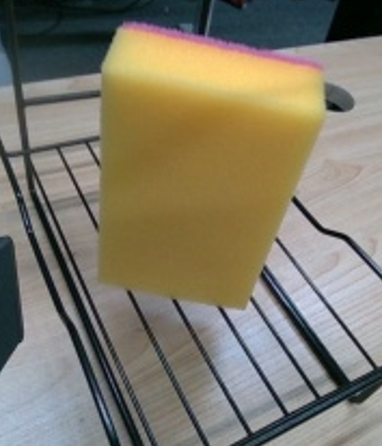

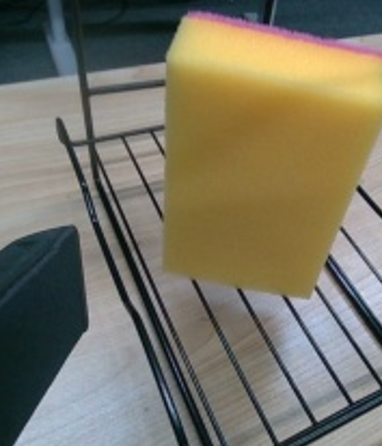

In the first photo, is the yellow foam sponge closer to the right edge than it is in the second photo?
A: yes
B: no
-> B
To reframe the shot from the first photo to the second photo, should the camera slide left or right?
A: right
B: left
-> B
